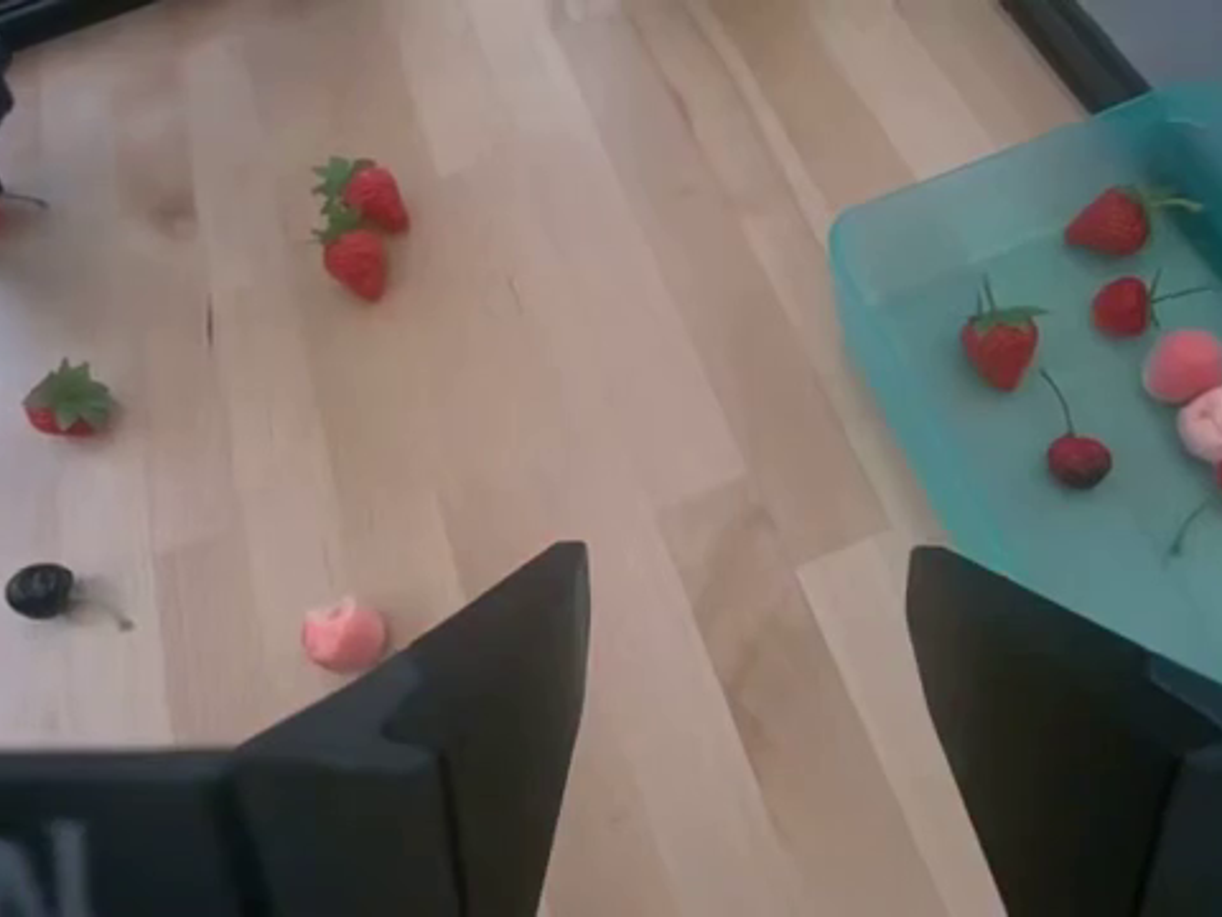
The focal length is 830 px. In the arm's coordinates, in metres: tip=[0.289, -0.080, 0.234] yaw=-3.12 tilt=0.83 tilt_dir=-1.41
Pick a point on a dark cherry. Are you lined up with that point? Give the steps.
Dark cherry: at (39, 587)
Going straight down, the gripper lands at: (795, 772)
Error right in the picture: about -0.341 m
Error up in the picture: about 0.078 m
Picture right, in the arm's axes = (cos(yaw), sin(yaw)) = (cos(-3.12), sin(-3.12)) = (-1.000, -0.022)
Picture up, in the arm's axes = (-sin(yaw), cos(yaw)) = (0.022, -1.000)
Move = error right * picture right + error up * picture up = -0.341 * (-1.000, -0.022) + 0.078 * (0.022, -1.000) = (0.343, -0.070) m
Target = tip + move = (0.289, -0.080) + (0.343, -0.070) = (0.632, -0.150) m
Distance to move = sqrt(0.343^2 + (-0.070)^2) = 0.350 m
Lined up (within 0.02 m)? 0.350 >= 0.02, so no
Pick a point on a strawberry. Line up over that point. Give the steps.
Strawberry: at (67, 406)
Going straight down, the gripper lands at: (795, 772)
Error right in the picture: about -0.350 m
Error up in the picture: about 0.169 m
Picture right, in the arm's axes = (cos(yaw), sin(yaw)) = (cos(-3.12), sin(-3.12)) = (-1.000, -0.022)
Picture up, in the arm's axes = (-sin(yaw), cos(yaw)) = (0.022, -1.000)
Move = error right * picture right + error up * picture up = -0.350 * (-1.000, -0.022) + 0.169 * (0.022, -1.000) = (0.354, -0.161) m
Target = tip + move = (0.289, -0.080) + (0.354, -0.161) = (0.643, -0.241) m
Distance to move = sqrt(0.354^2 + (-0.161)^2) = 0.389 m
Lined up already (within 0.02 m)? 0.389 >= 0.02, so no
